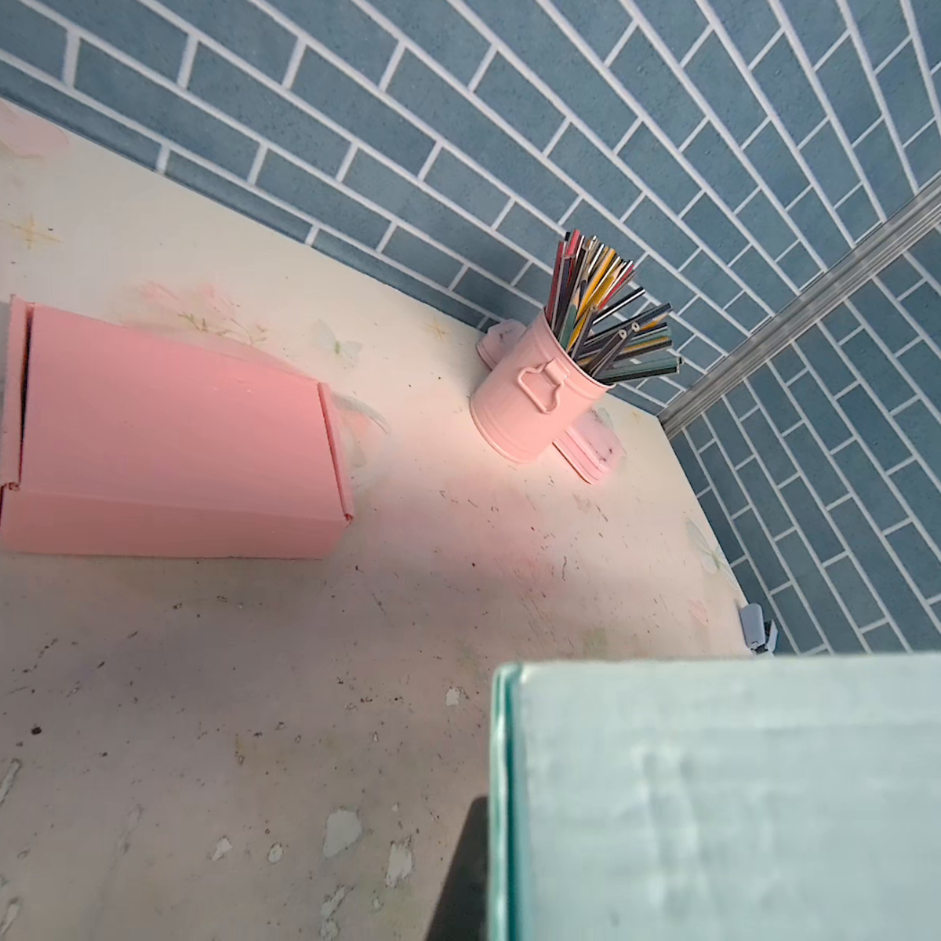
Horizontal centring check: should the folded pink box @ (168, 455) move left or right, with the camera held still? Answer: right
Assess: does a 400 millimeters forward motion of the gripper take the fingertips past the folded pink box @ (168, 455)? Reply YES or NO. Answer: YES.
